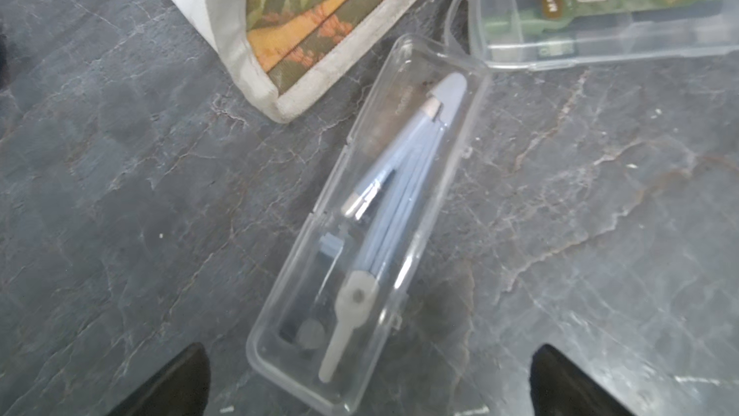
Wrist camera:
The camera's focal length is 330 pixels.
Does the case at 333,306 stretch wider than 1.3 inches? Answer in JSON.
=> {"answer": true}
